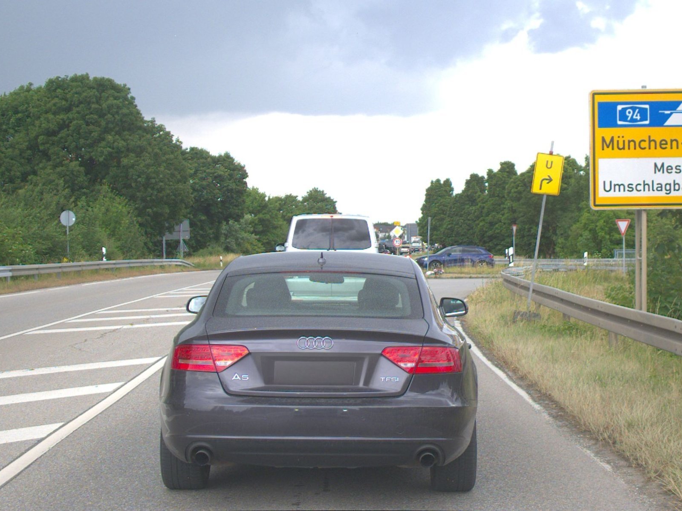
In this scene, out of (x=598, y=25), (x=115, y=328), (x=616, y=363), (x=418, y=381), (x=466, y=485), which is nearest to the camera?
(x=418, y=381)

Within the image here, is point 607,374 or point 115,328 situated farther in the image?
point 115,328

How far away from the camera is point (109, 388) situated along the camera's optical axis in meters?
14.3

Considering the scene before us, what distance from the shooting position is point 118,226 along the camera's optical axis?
7692cm

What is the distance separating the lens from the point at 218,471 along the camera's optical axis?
7652 mm

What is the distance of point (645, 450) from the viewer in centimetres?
965

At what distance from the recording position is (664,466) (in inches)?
359

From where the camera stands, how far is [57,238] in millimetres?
55458

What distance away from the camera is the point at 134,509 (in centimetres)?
808

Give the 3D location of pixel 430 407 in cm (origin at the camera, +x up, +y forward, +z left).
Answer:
(-78, 750, -46)

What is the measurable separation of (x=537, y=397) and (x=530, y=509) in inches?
228

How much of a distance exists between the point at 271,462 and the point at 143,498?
130 centimetres

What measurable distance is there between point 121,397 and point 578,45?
8.01m

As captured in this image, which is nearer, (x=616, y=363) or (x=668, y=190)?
(x=616, y=363)

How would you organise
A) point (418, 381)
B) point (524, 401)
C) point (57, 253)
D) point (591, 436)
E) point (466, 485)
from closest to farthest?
point (418, 381) < point (466, 485) < point (591, 436) < point (524, 401) < point (57, 253)

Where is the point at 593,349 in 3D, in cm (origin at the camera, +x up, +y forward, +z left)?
(-105, 1642, -284)

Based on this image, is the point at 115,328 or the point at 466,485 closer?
the point at 466,485

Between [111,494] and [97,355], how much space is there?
969cm

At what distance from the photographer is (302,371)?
749 cm

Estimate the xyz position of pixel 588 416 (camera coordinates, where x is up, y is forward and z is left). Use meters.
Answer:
(-1.28, 11.69, -1.98)

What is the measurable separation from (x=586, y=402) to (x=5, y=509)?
572 cm

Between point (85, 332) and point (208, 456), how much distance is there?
1567 cm

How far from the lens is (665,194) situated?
18.3 metres
